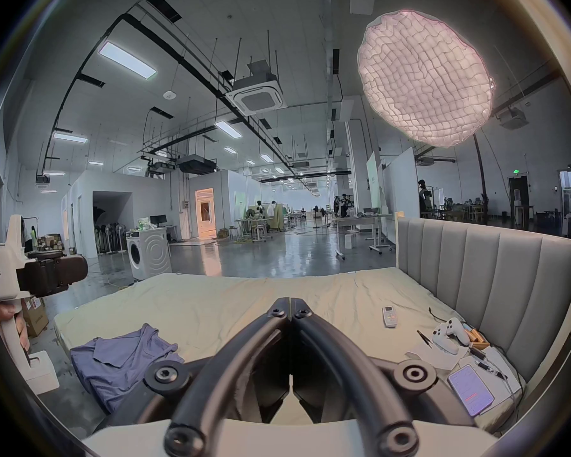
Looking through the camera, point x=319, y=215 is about 7.05m away.
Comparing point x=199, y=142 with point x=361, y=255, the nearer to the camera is point x=361, y=255.
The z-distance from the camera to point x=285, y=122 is 6.98m.
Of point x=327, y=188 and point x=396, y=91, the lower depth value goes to point x=396, y=91.
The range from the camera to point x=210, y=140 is 6.94m.
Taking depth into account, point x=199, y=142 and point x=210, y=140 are 0.48m apart.
